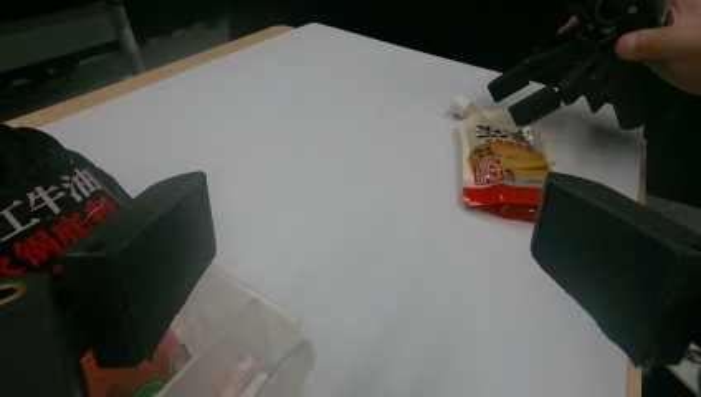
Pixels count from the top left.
I'd like the distance from the camera to the dark packet located at (40, 205). Answer in centimetres.
12.4 centimetres
The point at (629, 169) — depth? Answer in centimetres.
35.3 centimetres
Range to the bin located at (240, 348)? Answer in centimetres.
15.9 centimetres
Taking the point at (369, 325) as the closer one, how much farther is the distant pouch located at (500, 161)? Answer in centimetres.
9.8 centimetres
